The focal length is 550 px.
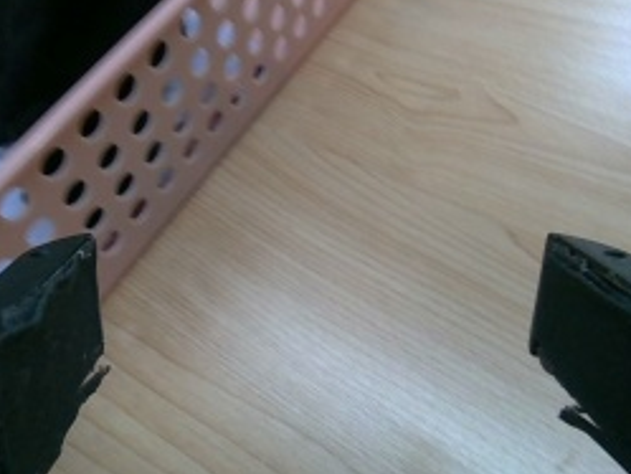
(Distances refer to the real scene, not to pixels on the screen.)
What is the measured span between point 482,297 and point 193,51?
125 mm

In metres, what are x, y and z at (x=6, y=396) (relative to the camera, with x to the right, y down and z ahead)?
(-0.037, 0.019, 0.063)

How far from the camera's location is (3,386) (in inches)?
2.45

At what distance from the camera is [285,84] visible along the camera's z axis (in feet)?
0.802

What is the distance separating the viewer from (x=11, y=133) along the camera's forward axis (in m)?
0.205

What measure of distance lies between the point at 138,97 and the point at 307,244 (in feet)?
0.266

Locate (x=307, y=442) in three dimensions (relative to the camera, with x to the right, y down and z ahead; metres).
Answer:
(-0.003, 0.064, 0.172)

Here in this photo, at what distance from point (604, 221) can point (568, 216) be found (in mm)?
12

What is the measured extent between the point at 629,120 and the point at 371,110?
0.327 ft

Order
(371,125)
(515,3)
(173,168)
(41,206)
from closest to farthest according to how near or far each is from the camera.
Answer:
(41,206), (173,168), (371,125), (515,3)

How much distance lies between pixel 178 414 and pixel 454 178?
0.433 feet

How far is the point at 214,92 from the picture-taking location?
195 mm

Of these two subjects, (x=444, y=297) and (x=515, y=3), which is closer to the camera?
(x=444, y=297)

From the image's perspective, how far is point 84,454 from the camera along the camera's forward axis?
0.567 ft

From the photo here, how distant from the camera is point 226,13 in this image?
0.581ft

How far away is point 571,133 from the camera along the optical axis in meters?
0.223

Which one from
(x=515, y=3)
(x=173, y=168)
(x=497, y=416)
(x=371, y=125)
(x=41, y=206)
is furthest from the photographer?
(x=515, y=3)

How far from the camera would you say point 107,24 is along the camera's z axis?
0.203 m

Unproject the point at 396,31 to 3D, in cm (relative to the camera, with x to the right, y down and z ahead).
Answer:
(3.7, -9.5, 25.7)

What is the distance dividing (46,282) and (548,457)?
0.152m

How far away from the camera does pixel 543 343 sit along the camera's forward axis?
0.315 ft

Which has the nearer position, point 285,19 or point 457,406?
point 457,406

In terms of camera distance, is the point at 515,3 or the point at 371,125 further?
the point at 515,3
